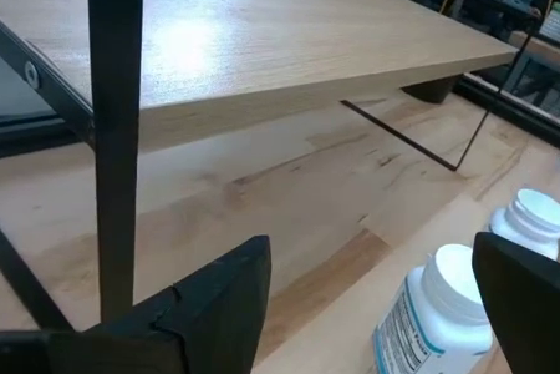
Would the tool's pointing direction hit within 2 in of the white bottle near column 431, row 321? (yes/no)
no

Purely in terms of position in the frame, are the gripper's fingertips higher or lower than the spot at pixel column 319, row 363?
higher

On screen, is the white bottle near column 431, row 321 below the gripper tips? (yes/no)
yes

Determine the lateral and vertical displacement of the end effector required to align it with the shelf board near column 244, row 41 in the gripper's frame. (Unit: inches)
left: 1.9 in, then up: 2.1 in

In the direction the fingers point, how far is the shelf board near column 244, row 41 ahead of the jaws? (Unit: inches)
3.2 in

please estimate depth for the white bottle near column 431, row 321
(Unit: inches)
7.6 in

